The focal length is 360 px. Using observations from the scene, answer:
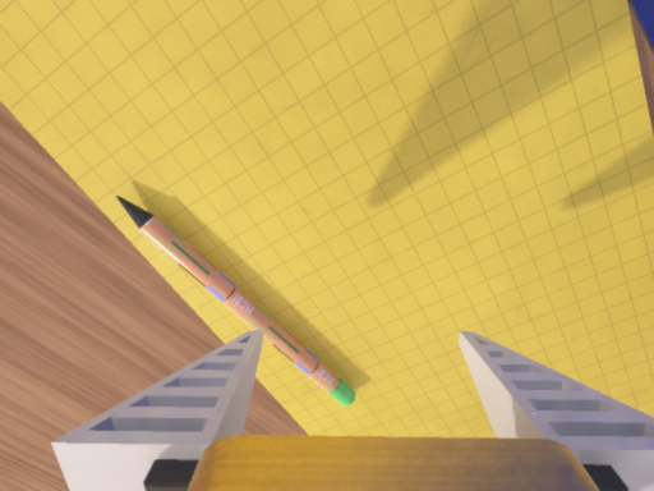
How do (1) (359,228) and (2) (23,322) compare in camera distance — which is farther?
(2) (23,322)

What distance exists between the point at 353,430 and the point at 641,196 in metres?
0.18

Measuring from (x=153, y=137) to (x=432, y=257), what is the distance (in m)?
0.12

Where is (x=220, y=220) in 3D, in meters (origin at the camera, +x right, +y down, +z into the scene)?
(-0.045, -0.011, 0.153)

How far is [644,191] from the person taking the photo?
0.14m

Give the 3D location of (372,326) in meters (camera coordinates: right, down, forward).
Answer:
(0.022, 0.040, 0.176)

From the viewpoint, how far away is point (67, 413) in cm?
21.6

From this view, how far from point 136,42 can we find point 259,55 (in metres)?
0.04

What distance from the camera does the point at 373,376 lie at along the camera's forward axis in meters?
0.19

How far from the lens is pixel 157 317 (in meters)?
0.18

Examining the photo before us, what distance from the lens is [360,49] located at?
123mm

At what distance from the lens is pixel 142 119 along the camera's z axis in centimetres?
13.5

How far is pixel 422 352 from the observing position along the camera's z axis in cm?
18.3

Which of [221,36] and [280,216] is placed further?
[280,216]

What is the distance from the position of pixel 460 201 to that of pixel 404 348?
80 millimetres

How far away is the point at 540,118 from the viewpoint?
5.15 inches

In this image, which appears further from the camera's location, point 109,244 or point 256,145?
point 109,244

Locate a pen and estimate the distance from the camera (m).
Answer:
(236,301), 0.161 m
